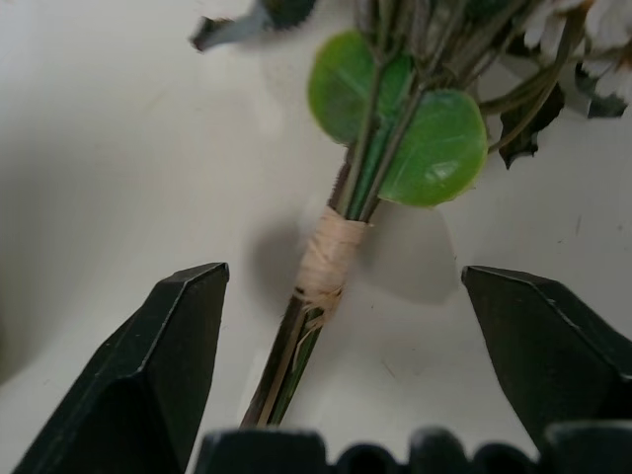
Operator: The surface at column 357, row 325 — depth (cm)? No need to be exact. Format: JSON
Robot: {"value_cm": 12}
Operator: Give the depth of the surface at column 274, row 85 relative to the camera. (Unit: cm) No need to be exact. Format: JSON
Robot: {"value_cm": 13}
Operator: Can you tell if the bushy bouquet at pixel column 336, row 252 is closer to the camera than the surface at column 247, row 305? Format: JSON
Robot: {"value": true}
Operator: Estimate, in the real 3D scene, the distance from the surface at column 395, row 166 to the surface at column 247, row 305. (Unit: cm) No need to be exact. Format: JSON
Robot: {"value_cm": 6}
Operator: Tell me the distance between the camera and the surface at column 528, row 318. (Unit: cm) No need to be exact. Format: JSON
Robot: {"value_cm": 8}
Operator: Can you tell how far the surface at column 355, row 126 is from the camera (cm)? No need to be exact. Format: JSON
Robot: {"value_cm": 9}
